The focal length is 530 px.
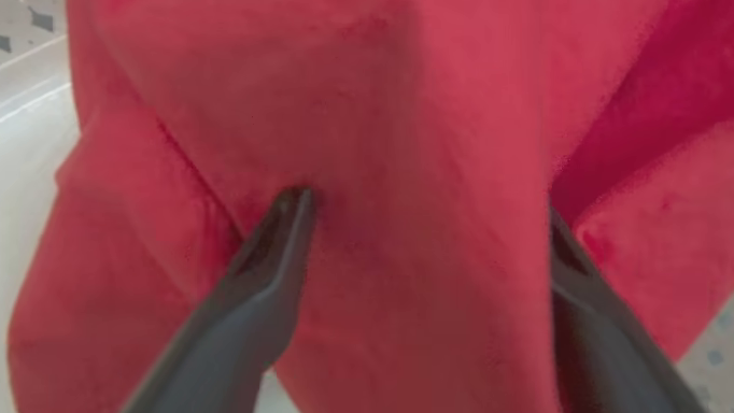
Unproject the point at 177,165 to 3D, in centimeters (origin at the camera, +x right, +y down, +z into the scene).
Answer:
(-3.9, -0.9, 11.4)

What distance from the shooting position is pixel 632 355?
2.48 inches

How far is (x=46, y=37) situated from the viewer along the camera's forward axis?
152mm

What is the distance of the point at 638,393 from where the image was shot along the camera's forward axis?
6.0 centimetres

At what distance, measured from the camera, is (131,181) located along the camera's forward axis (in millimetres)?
117

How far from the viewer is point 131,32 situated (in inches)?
4.03

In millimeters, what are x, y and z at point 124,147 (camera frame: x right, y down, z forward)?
(-52, -13, 118)

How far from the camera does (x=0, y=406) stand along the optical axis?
7.03 inches

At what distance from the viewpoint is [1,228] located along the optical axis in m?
0.177

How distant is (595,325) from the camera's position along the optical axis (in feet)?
0.220

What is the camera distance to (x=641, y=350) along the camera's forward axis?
0.063 m
